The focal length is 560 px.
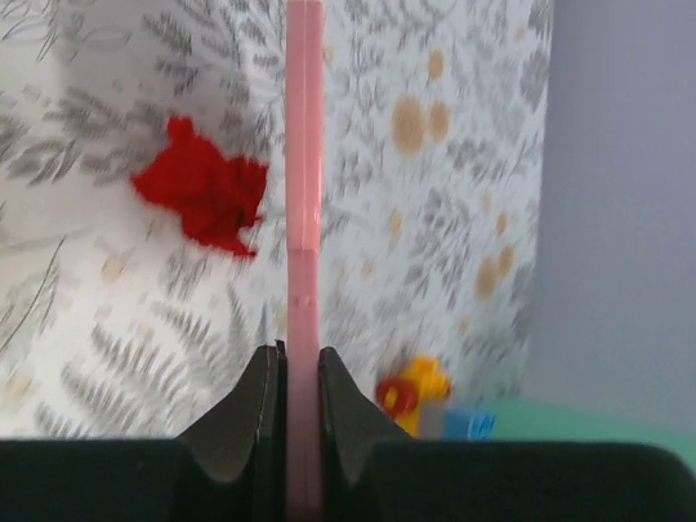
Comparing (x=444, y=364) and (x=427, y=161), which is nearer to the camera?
(x=427, y=161)

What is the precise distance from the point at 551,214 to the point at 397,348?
32.3cm

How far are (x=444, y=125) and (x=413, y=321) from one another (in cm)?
14.8

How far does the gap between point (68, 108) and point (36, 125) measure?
0.014 meters

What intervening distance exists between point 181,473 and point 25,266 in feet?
0.648

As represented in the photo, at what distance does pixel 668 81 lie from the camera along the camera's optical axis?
560 mm

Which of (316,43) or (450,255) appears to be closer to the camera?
(316,43)

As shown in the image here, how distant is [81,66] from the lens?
21.0cm

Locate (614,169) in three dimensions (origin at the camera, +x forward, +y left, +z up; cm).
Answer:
(59.9, -27.6, 9.5)

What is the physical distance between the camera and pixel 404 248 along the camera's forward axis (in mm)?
398

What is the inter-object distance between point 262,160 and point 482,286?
28.2 cm

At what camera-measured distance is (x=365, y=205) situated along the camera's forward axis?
1.178ft

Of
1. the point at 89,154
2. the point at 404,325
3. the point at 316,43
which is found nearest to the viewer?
the point at 316,43

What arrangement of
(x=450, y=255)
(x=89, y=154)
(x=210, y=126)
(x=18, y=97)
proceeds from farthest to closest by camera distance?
(x=450, y=255) → (x=210, y=126) → (x=89, y=154) → (x=18, y=97)

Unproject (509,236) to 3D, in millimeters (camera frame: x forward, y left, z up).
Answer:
(537, -152, 23)

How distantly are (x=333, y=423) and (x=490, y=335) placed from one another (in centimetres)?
46.2

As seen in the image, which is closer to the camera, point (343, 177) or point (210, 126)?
point (210, 126)

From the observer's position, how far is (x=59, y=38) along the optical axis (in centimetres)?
20.2

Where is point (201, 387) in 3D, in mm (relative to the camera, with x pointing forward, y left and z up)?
(270, 73, -63)

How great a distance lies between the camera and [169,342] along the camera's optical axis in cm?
25.3

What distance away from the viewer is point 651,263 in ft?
1.933

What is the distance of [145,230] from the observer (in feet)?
0.780

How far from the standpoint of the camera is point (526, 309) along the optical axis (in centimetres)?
58.9
